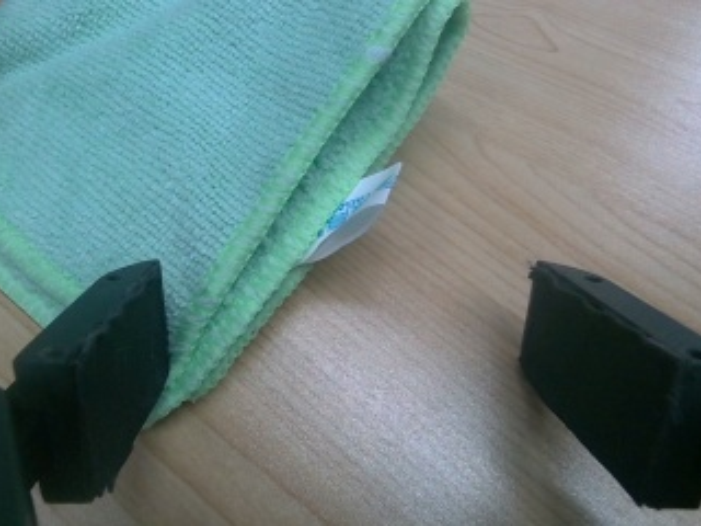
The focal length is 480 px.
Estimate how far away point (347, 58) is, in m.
0.09
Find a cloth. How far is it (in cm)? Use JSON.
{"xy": [169, 132], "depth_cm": 10.1}
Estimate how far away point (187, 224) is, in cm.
9.4
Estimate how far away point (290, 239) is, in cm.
9.1
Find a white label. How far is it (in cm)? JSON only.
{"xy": [355, 207], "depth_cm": 8.9}
